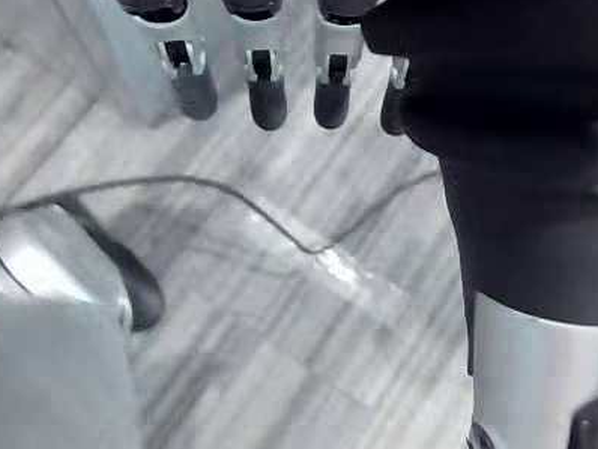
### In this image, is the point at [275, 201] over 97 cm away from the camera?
no

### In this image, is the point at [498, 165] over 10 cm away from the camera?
no

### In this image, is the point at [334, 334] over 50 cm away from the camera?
yes

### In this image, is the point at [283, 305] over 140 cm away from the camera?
no

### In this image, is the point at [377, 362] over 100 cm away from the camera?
no

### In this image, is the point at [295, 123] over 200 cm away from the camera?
no

